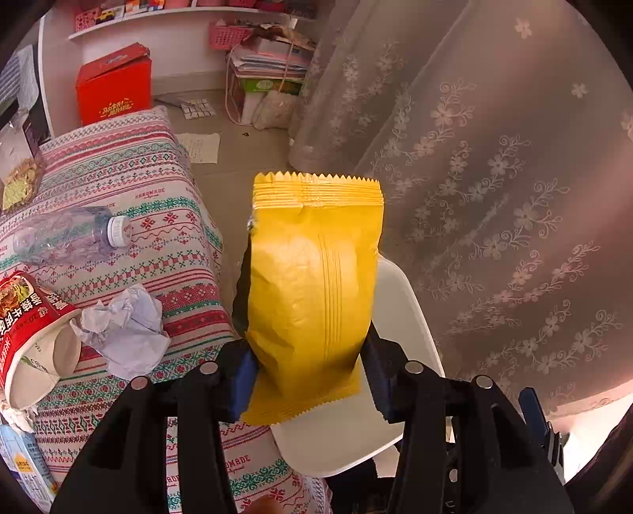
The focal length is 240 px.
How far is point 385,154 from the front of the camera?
412mm

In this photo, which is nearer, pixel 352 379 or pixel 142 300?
pixel 352 379

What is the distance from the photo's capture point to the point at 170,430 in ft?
0.479

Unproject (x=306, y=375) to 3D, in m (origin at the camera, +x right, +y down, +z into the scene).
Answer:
(-0.002, 0.048, 0.095)

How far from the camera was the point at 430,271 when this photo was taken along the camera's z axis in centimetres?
41.1

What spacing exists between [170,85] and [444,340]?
136.6 centimetres

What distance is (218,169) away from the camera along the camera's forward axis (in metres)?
0.650

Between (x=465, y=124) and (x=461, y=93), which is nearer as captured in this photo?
(x=461, y=93)

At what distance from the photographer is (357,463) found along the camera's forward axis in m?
0.176

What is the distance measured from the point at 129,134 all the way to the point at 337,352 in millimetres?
435

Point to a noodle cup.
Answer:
(32,340)

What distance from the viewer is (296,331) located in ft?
0.277

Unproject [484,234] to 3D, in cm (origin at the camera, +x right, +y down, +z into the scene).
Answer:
(26.2, -4.1, 30.0)

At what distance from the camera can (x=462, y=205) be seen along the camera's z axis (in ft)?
1.309

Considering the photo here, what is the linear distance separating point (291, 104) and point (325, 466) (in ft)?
2.971

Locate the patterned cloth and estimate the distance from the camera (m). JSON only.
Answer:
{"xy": [174, 261], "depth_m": 0.221}

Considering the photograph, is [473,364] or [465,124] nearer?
[465,124]

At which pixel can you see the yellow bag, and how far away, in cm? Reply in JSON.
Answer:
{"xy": [313, 277], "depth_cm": 8.1}

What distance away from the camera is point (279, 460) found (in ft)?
0.541

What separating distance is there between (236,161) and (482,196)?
26.14 inches
